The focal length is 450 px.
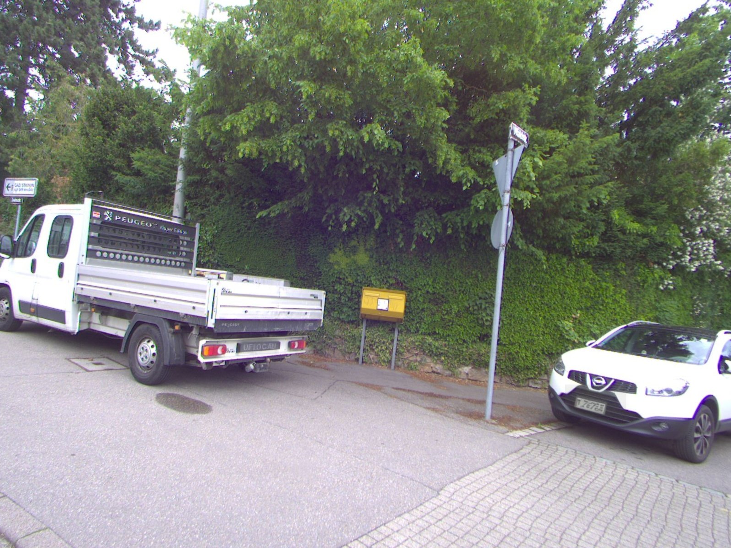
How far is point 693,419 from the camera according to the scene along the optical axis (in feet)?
17.9

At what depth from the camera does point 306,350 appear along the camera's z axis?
6528 millimetres

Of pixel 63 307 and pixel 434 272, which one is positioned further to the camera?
pixel 434 272

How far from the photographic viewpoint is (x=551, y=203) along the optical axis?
312 inches

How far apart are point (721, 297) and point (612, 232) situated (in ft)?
15.2

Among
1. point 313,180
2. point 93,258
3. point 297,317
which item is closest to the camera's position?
point 297,317

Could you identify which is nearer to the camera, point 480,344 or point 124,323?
point 124,323

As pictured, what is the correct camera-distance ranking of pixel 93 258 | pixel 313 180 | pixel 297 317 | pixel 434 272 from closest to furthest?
pixel 297 317 < pixel 93 258 < pixel 313 180 < pixel 434 272

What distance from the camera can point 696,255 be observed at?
1032 centimetres

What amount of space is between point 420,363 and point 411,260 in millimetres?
2000

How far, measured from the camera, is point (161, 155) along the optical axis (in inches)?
401

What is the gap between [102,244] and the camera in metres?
6.38

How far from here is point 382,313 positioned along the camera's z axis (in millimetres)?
8696

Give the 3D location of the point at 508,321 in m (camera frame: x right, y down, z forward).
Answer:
(2.76, 0.90, 8.92)

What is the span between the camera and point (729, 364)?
19.8 feet

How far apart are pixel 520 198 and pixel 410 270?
2.82 metres

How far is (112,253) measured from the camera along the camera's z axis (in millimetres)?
6494

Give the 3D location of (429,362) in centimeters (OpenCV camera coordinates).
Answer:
(127, 171, 912)

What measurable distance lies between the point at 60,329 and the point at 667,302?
11712 mm

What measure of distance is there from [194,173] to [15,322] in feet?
15.1

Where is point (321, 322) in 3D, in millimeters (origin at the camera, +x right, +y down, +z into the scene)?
(-640, 678, 6461)

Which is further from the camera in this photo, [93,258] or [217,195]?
[217,195]

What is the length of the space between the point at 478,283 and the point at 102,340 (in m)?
7.06
